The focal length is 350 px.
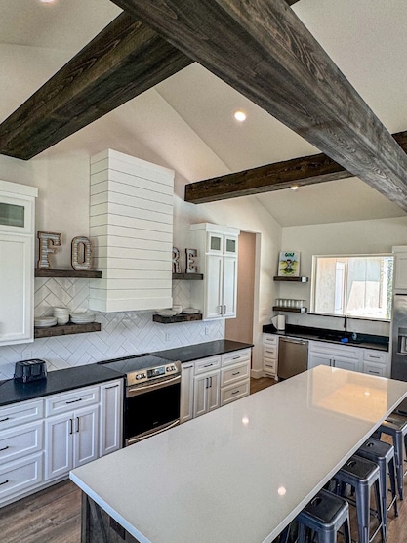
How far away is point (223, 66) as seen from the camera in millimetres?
1346

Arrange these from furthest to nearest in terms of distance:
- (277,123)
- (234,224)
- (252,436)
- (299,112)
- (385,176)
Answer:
(234,224)
(277,123)
(385,176)
(252,436)
(299,112)

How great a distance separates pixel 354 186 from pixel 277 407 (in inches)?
136

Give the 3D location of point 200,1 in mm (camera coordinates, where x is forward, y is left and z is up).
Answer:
(1036, 6, 771)

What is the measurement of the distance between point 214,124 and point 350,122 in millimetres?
2749

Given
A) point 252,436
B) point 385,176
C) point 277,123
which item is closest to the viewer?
point 252,436

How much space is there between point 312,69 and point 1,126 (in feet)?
8.42

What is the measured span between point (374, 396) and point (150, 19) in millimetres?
2773

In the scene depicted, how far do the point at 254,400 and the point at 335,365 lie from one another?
3101 millimetres

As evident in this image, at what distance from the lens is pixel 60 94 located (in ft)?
7.17

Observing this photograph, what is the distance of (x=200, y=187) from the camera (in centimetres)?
450

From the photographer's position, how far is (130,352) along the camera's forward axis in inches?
156

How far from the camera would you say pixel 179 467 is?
1.66 meters

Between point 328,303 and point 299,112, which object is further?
point 328,303

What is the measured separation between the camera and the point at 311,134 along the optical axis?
1.92 m

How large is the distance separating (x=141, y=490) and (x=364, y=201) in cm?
471

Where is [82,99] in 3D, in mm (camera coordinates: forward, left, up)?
(2073, 689, 982)

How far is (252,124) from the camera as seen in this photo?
13.6 feet

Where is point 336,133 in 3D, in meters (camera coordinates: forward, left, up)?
(1.93, -0.73, 0.76)

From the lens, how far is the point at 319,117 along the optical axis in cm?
175

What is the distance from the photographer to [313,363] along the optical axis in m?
5.39

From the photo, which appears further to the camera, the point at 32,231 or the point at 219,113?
the point at 219,113
